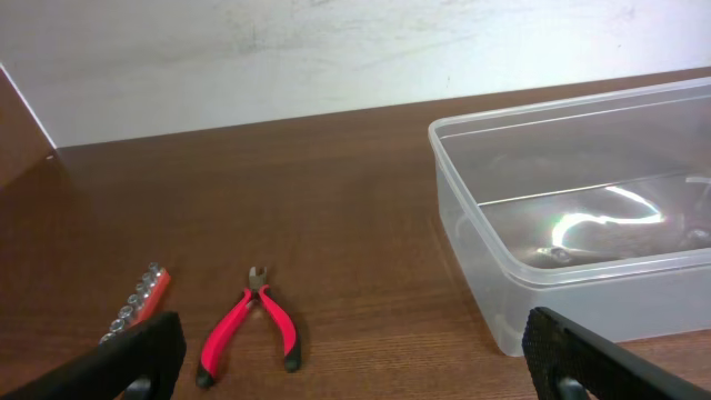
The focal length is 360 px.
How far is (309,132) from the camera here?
56.9cm

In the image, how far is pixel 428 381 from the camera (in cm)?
23.9

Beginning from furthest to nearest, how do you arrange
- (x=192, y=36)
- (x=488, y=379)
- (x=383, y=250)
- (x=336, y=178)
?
1. (x=192, y=36)
2. (x=336, y=178)
3. (x=383, y=250)
4. (x=488, y=379)

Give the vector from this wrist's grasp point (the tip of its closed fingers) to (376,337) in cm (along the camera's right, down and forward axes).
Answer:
(1.5, 6.8, 17.5)

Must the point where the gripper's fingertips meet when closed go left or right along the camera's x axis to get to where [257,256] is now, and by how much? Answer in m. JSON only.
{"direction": "left", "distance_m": 0.098}

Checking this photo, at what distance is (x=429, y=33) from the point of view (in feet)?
1.784

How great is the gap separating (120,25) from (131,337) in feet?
2.037

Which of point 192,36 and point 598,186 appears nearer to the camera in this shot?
point 598,186

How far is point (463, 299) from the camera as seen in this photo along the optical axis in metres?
0.287

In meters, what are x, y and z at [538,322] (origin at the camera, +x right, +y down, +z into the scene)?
(0.045, 0.030, 0.090)

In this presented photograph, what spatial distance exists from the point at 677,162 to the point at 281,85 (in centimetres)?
52.2

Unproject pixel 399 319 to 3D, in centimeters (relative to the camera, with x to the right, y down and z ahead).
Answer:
(3.3, 9.2, 28.0)

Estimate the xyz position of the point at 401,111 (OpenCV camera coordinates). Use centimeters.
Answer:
(7.2, -14.6, 58.6)

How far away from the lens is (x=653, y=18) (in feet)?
1.754

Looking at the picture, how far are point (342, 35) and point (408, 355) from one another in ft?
1.525

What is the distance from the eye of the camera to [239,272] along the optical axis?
1.121ft

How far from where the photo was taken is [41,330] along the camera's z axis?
0.315 meters

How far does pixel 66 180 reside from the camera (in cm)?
54.5

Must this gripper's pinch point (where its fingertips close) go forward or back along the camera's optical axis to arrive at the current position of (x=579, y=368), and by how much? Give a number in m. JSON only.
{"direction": "back", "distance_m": 0.022}

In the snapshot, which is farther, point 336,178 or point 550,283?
point 336,178

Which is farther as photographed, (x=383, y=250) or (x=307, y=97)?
(x=307, y=97)

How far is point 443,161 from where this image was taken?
0.279m

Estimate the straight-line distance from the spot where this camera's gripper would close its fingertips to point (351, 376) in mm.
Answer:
176

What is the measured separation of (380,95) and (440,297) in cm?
40.0

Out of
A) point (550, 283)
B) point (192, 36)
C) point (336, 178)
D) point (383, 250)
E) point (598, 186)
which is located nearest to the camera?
point (550, 283)

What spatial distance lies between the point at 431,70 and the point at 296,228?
35.7 cm

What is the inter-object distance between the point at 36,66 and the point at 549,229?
76.0 centimetres
